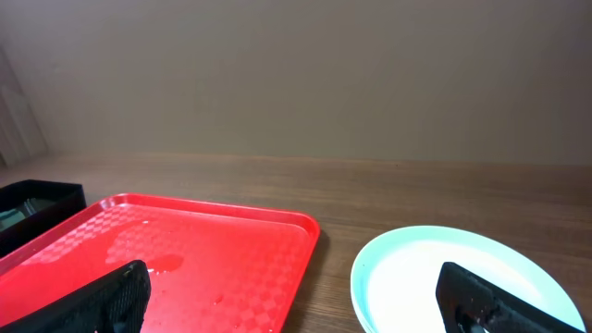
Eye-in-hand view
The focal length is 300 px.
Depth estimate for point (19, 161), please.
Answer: Around 825 mm
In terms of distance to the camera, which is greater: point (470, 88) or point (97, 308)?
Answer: Point (470, 88)
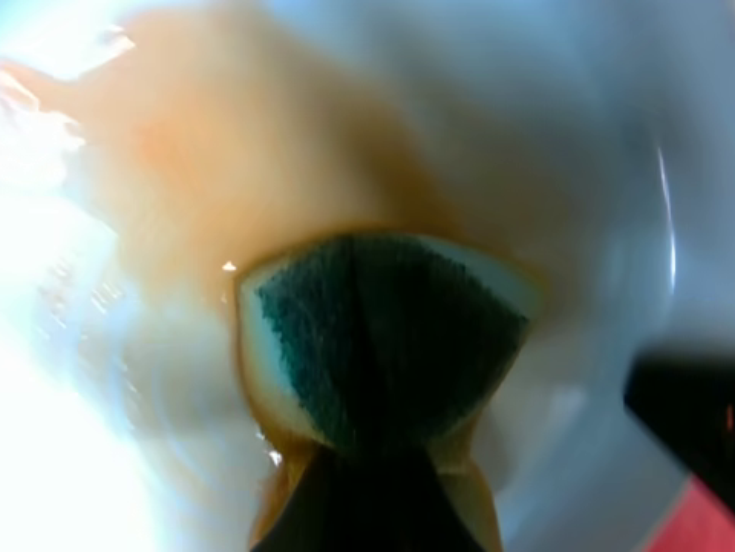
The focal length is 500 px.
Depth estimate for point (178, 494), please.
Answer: Around 99 mm
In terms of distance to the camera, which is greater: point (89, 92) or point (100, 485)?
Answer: Point (100, 485)
